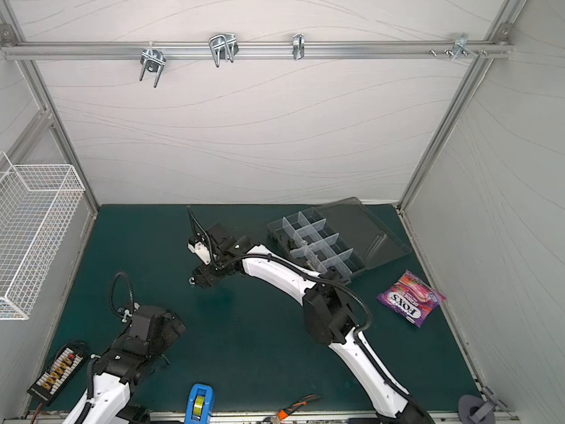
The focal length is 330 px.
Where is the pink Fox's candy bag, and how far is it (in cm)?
(413, 299), 96.6 cm
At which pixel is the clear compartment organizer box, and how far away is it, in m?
(345, 238), 1.099 m
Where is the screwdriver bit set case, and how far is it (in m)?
(69, 356), 0.865 m
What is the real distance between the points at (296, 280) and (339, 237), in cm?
50.9
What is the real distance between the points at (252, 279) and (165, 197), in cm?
62.6
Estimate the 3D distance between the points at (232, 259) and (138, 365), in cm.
29.2
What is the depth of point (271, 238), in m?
1.130
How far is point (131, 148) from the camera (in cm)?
108.4
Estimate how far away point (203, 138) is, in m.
1.042
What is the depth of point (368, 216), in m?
1.232
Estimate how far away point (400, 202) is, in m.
1.276
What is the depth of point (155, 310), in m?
0.679
